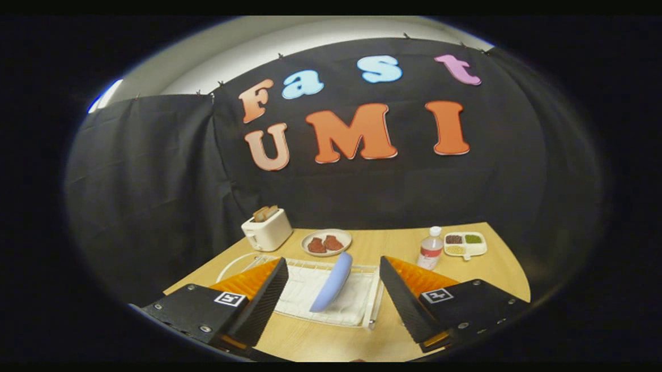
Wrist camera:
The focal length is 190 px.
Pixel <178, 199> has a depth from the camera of 77 cm.
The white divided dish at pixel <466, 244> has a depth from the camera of 49 cm.
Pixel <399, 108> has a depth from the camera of 59 cm.
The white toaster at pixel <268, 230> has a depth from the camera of 66 cm.
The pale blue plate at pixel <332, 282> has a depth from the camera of 26 cm.
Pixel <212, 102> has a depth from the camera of 87 cm.
